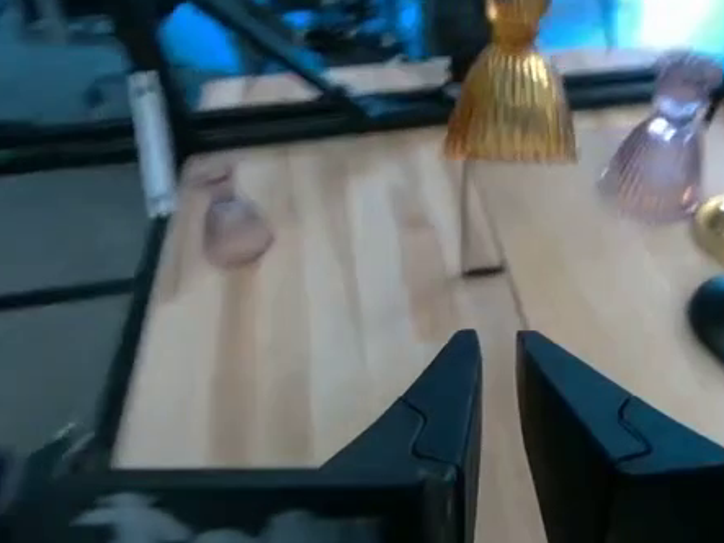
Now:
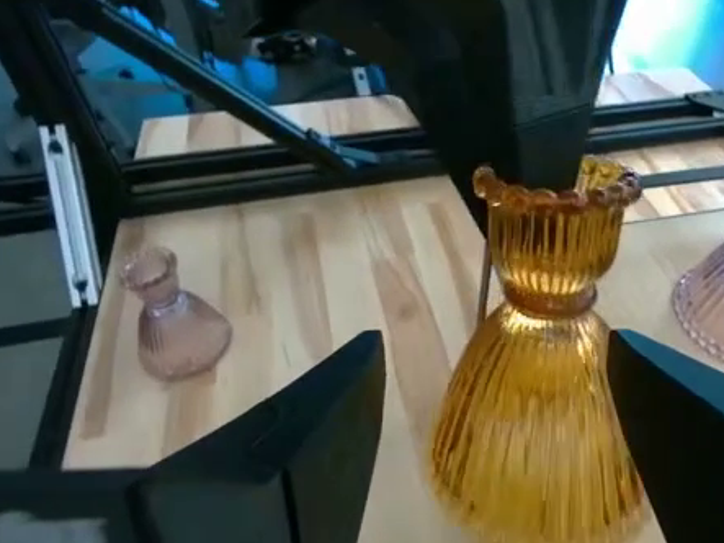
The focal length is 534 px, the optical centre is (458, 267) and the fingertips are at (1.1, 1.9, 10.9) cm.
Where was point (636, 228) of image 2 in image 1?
[585, 136]
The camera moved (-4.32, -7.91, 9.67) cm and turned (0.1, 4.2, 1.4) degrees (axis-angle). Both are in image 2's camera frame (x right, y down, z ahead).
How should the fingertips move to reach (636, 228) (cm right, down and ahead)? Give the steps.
Same point in image 1: (585, 136)
Lens distortion: small
Corrected for the turn = (585, 136) rotated by (-0.1, -4.2, -1.4) degrees = (541, 136)
Parallax in x = 541 - 636 = -95 px
Pixels from centre = 541 - 458 = 83 px
Depth = (focal length * move right - pixels from centre * move ahead) / parallax = (534 * (-4.32) - 83 * 9.67) / (-95) = (-2306.88 - 802.61) / (-95) = -3109.49 / (-95) = 32.7 cm
Right of the camera = (x - centre x) * depth / focal length = (636 - 458) * 32.7 / 534 = 10.9 cm
Down from the camera = (y - centre y) * depth / focal length = (228 - 267) * 32.7 / 534 = -2.4 cm
From the fingertips = (right, down, depth) - fingertips = (10.9, -2.4, 32.7) - (1.1, 1.9, 10.9) = (9.8, -4.3, 21.8) cm
Between the fingers? no
